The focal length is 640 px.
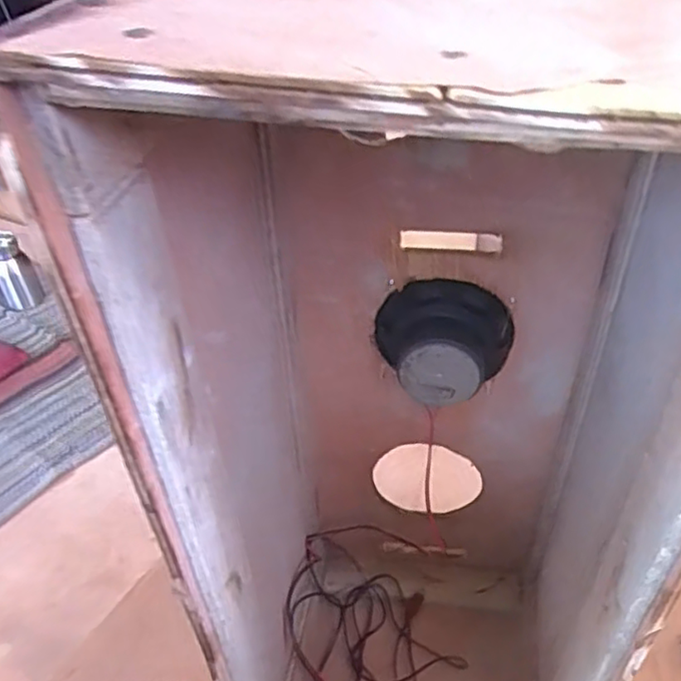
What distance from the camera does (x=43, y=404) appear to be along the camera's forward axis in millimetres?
1057

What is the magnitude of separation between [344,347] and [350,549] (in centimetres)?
29.9

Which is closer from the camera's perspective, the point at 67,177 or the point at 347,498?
the point at 67,177

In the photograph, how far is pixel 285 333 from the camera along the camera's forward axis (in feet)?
1.679

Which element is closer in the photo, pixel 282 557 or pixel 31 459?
pixel 282 557

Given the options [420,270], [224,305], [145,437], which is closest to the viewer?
[145,437]

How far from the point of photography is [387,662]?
0.662 meters

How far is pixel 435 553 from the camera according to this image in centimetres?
73.7

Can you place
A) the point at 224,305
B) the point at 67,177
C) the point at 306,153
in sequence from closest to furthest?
the point at 67,177
the point at 224,305
the point at 306,153

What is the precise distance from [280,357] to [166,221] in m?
0.224

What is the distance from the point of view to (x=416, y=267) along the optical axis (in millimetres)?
507

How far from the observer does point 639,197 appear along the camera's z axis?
40.2cm

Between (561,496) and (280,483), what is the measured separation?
0.849 ft

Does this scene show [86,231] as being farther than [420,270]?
No

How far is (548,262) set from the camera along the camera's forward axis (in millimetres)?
480

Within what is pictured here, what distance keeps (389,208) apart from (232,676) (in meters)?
0.350

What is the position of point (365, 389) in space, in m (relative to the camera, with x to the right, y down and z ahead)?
(0.024, 0.045, 0.585)

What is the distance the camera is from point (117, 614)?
75.7 cm

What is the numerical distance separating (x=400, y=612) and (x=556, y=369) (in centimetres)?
35.0

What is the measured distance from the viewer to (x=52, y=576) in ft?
2.565

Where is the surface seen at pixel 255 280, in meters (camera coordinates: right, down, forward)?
(-0.053, -0.038, 0.438)

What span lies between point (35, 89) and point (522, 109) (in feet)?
0.451

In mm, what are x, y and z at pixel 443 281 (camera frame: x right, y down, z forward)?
(83, -46, 510)
